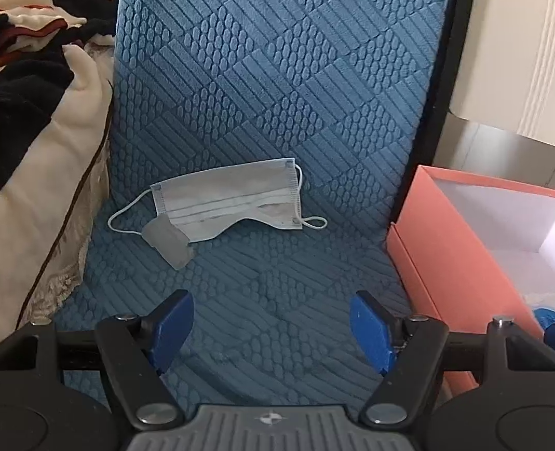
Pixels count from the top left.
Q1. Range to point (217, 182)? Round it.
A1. about 18 in

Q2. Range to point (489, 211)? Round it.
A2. about 19 in

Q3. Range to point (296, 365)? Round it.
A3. about 13 in

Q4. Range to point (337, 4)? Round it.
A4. about 14 in

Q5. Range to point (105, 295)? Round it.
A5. about 14 in

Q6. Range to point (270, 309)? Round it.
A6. about 15 in

